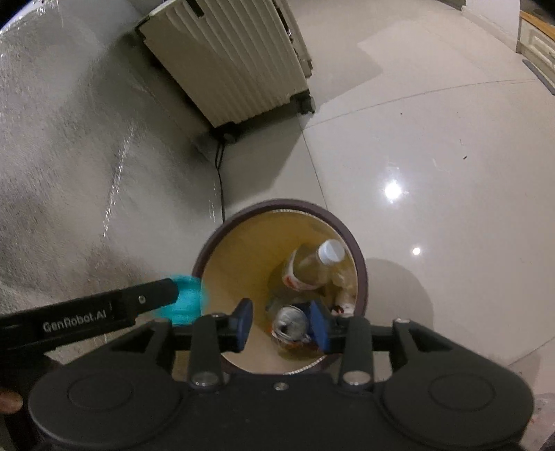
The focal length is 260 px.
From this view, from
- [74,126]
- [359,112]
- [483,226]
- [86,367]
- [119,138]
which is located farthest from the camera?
[359,112]

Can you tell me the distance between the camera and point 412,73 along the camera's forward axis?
2.287 feet

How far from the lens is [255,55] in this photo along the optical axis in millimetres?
574

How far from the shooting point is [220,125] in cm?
78.1

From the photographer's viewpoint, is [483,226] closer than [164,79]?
Yes

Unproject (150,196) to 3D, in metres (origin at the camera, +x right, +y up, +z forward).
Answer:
(-0.252, 0.084, 0.440)

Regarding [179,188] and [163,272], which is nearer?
[163,272]

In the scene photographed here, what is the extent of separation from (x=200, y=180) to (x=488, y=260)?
726 millimetres

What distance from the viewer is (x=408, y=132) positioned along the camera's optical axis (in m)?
0.62

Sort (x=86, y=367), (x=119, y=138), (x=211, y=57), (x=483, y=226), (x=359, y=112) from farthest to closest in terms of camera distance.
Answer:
(x=359, y=112) > (x=211, y=57) > (x=483, y=226) > (x=119, y=138) > (x=86, y=367)

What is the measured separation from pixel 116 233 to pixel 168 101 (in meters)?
0.43

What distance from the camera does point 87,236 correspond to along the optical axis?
28.2 centimetres

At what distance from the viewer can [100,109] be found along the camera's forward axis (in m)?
0.33

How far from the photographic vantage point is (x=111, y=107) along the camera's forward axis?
0.36 m

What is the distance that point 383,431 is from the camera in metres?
0.04

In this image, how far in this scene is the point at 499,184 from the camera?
1.546 feet

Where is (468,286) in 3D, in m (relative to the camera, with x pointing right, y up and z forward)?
(0.392, -0.096, 0.437)

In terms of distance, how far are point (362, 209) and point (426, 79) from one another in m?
0.58

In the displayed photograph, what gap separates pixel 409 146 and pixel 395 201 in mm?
180

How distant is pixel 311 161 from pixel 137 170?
1.502 feet

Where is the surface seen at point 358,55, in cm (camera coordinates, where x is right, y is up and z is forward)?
(30.6, 75.8, 82.5)

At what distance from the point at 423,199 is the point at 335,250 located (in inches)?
13.94

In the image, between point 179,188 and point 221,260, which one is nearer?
point 221,260
